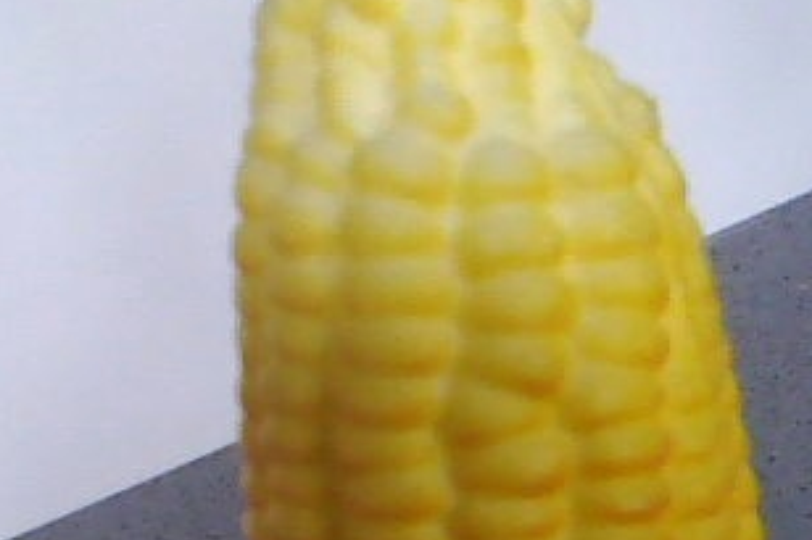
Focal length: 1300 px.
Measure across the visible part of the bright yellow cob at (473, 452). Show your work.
Actual size ≈ 3.8 cm
Opposite edges: (246, 480), (738, 420)
Apparent size = √((738 - 246)² + (480 - 420)²) = 496 px
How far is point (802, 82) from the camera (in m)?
0.555
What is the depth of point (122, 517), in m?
0.578
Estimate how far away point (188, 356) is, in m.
0.548
